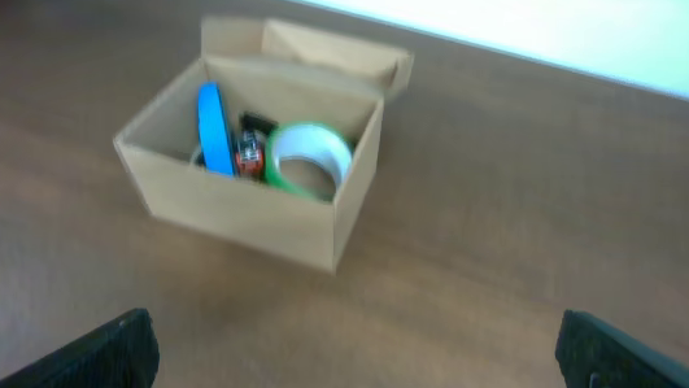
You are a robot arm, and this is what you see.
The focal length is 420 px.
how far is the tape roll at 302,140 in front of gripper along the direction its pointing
Something like 32.9 cm.
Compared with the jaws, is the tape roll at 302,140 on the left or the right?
It's left for the tape roll at 302,140.
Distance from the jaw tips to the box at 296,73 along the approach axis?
I'd say 37.3 cm.
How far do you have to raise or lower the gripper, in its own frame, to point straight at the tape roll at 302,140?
Go 7.2 cm down.
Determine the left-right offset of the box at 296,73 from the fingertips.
Should be 7.0 cm to the left.
